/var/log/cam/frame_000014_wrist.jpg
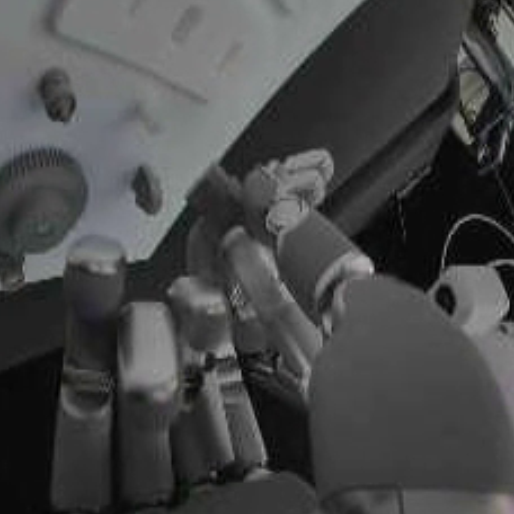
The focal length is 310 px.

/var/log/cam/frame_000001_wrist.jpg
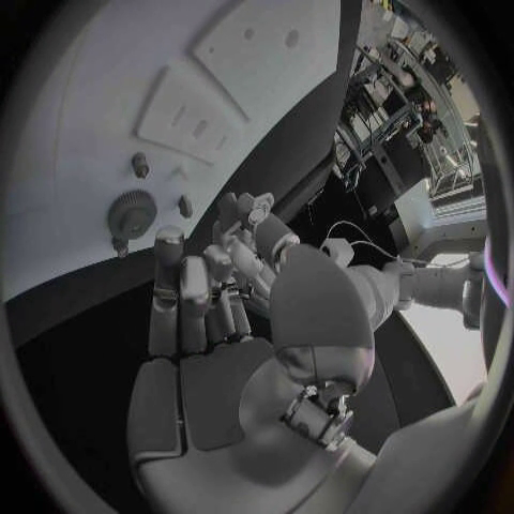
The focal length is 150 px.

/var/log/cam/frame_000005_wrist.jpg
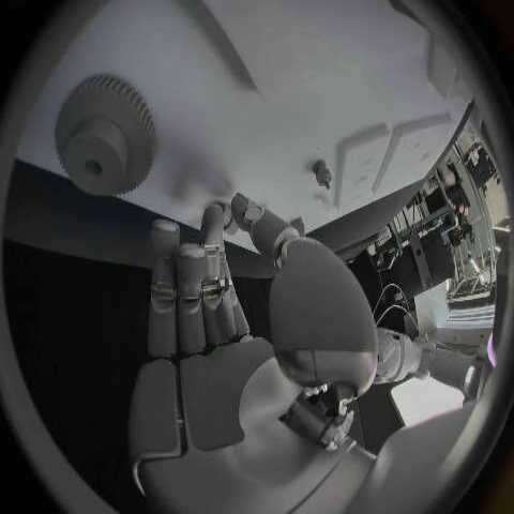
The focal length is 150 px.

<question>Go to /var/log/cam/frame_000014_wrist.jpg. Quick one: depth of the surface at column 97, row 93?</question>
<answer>5.3 inches</answer>
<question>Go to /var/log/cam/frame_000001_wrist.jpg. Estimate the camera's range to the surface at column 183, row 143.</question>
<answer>4.5 inches</answer>
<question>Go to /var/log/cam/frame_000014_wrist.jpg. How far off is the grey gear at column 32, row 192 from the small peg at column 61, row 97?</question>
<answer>1.9 inches</answer>
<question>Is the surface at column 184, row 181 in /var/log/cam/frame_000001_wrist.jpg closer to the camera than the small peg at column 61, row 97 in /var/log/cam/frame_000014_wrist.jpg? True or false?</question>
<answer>false</answer>
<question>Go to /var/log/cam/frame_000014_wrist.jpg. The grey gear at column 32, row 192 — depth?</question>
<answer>5.1 inches</answer>
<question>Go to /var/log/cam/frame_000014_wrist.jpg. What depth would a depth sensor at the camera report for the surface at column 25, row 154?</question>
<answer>5.0 inches</answer>
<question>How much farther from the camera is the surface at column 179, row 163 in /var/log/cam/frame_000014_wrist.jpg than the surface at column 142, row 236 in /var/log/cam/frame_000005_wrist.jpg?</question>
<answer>3.6 inches</answer>
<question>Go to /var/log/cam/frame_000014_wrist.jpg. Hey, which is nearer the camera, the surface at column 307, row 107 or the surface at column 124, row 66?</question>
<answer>the surface at column 124, row 66</answer>
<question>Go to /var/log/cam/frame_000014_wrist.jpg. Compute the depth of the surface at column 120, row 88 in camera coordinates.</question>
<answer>5.6 inches</answer>
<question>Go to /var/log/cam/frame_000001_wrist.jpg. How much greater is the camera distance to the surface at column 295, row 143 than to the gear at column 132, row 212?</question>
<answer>6.3 inches</answer>
